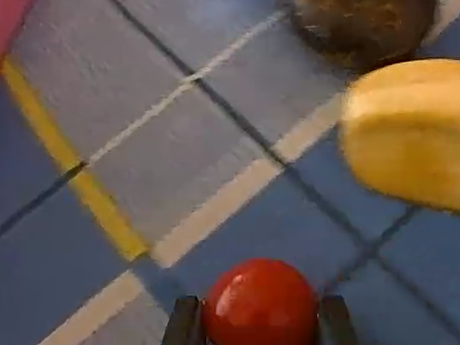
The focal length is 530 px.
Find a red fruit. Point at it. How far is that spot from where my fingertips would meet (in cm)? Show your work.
Where the fingertips would meet: at (262, 316), depth ≈ 12.9 cm
Red fruit: at (261, 314), depth ≈ 11.1 cm
Ahead = object depth - fingertip depth = 11.1 - 12.9 = -1.8 cm
Right of the fingertips ≈ 0.0 cm
Down from the fingertips ≈ -0.6 cm
Distance = sqrt(ahead^2 + right^2 + down^2) = sqrt((-1.8)^2 + 0.0^2 + (-0.6)^2) = 1.9 cm
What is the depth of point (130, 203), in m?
0.149
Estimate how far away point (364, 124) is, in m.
0.130
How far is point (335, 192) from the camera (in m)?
0.141
